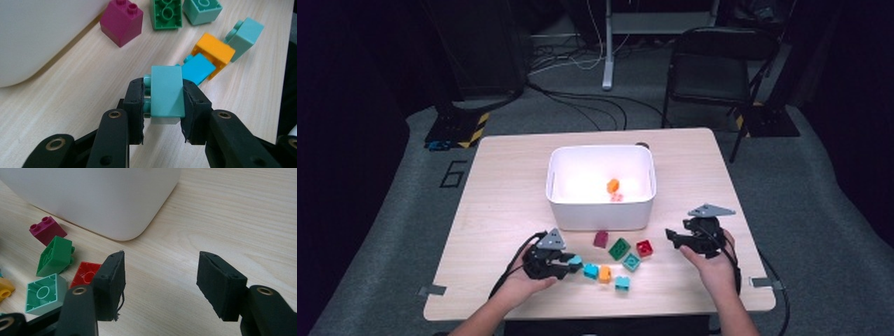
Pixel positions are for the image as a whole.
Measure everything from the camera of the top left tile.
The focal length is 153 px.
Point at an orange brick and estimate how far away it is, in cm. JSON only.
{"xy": [213, 52], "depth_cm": 13.0}
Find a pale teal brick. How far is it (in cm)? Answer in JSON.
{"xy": [167, 94], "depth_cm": 9.3}
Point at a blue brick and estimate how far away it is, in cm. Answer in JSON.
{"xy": [197, 68], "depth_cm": 12.2}
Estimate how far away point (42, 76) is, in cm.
13.8
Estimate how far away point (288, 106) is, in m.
0.23
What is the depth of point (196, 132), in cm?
7.8
